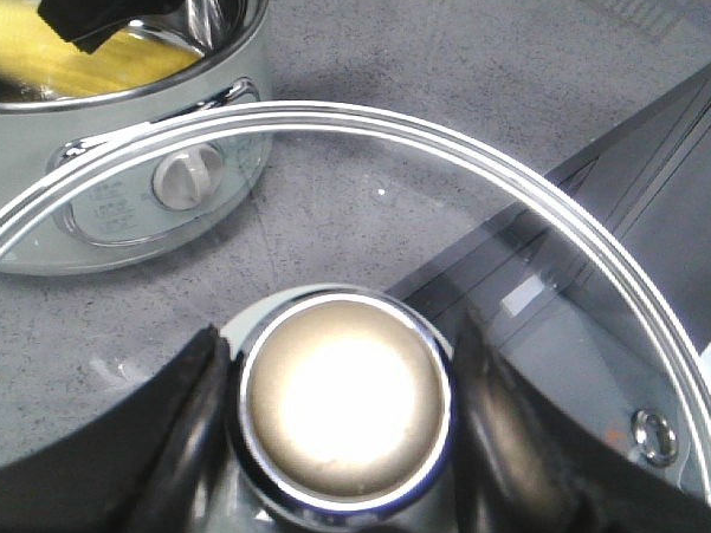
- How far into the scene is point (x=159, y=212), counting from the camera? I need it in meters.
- Approximately 0.308 meters.
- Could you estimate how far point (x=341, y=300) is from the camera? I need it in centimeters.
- Approximately 11.3 centimeters.
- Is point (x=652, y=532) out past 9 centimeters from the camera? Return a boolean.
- False
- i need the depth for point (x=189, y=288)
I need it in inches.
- Approximately 14.2 inches.
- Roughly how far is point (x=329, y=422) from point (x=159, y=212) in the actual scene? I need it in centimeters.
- Approximately 23.5 centimeters.
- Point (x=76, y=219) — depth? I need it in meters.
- Approximately 0.287 meters.
